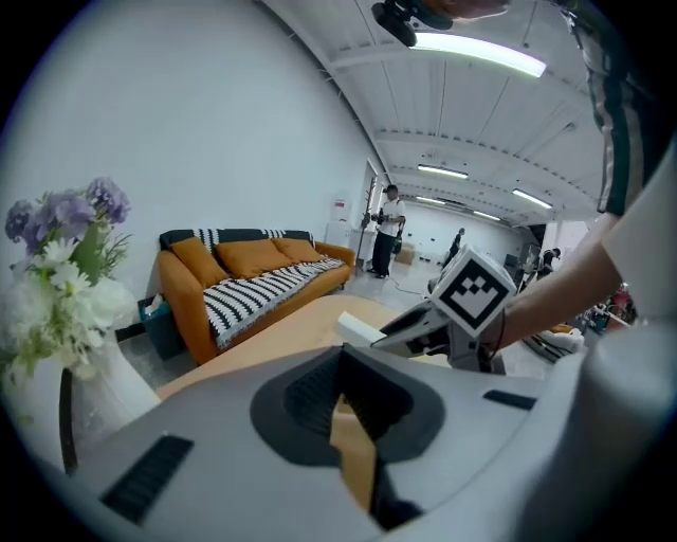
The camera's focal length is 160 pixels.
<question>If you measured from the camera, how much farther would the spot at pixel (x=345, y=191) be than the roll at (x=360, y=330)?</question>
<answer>2130 millimeters.</answer>
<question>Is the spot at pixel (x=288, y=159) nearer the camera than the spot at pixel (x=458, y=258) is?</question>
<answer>Nope.</answer>
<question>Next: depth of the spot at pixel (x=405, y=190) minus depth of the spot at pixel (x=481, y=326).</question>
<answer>4726 millimeters.</answer>
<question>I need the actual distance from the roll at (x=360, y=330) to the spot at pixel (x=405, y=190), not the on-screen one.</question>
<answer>5858 millimeters.</answer>
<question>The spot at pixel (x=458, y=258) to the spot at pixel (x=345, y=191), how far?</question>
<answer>2563 millimeters.</answer>
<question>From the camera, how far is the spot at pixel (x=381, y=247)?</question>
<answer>2777 millimeters.</answer>
